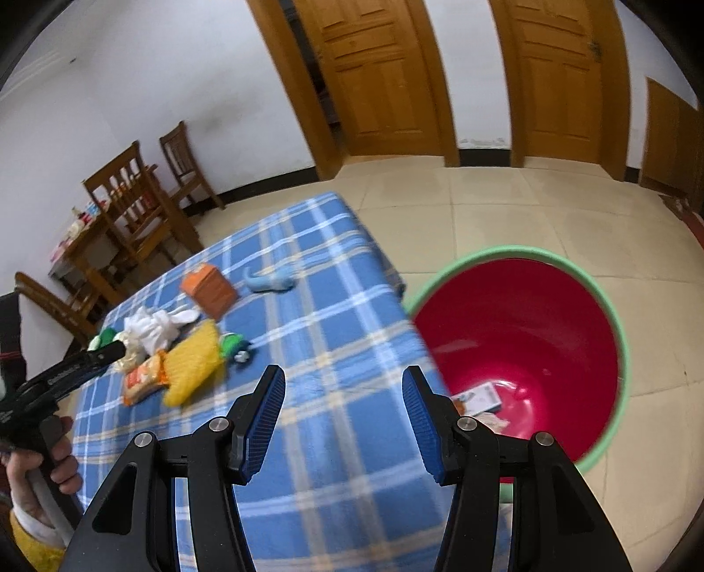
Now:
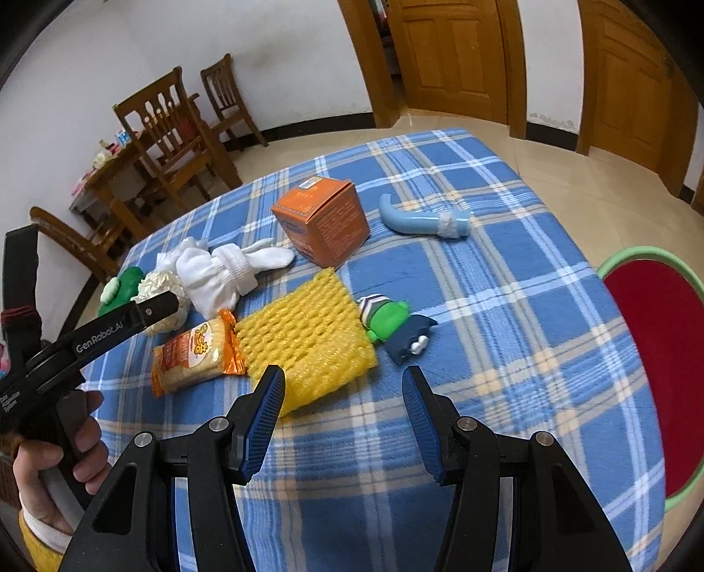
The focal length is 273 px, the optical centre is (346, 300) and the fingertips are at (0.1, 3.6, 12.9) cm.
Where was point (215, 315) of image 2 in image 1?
[155, 353]
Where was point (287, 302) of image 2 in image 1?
[188, 341]
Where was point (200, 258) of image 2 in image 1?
[145, 319]
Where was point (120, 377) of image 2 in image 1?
[104, 403]
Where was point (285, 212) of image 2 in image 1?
[184, 289]
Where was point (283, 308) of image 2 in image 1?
[186, 344]
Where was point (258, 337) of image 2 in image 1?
[173, 361]
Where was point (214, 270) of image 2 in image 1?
[153, 326]
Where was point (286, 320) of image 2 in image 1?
[185, 350]
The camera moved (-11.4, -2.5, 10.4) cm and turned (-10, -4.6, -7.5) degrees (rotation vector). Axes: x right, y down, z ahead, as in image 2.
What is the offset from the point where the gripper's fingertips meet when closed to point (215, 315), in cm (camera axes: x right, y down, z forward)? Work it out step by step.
Match in image 1: (155, 353)
Lens distortion: too large to triangulate
Depth by eye ≈ 18.2 cm
Right of the camera ≈ -9.5 cm
Down from the camera ≈ 1.1 cm
Offset = (right, down, depth) - fingertips = (-9.5, 1.1, 18.2) - (0.1, 3.6, 12.9) = (-9.6, -2.5, 5.3) cm
Would the fingertips close on that exact spot? no
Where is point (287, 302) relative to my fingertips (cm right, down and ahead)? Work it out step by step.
Match in image 1: (188, 341)
Lens distortion: too large to triangulate
Depth by eye ≈ 16.4 cm
Right of the camera = (x - centre x) × depth / focal length = (287 - 346) × 16.4 / 273 = -3.5 cm
Down from the camera = (y - centre y) × depth / focal length = (302 - 300) × 16.4 / 273 = 0.1 cm
Offset = (right, down, depth) - fingertips = (-3.5, 0.1, 16.4) - (0.1, 3.6, 12.9) = (-3.6, -3.5, 3.5) cm
Would the fingertips close on that exact spot? no
